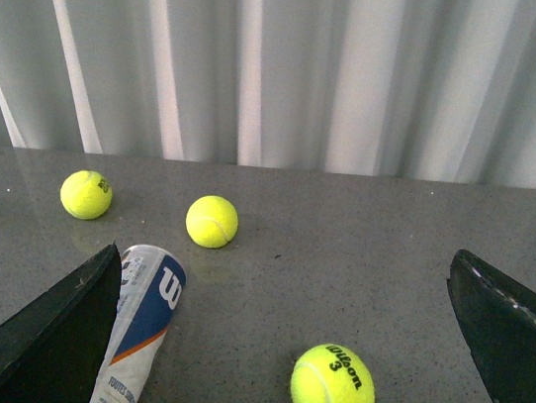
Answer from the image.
Prompt: Cutting the photo along a vertical line between the tennis ball near x=330, y=373 and the can near x=152, y=274, which half, right or left, would the tennis ball near x=330, y=373 end up in?
Response: right

Prompt: In a left-right mirrored copy of the photo, which side of the can near x=152, y=274 is the tennis ball near x=330, y=373 on, right or left?
Response: left

Prompt: Scanning this photo from top to bottom, which do you reach first, the can near x=152, y=274 or the tennis ball near x=330, y=373?
Response: the can

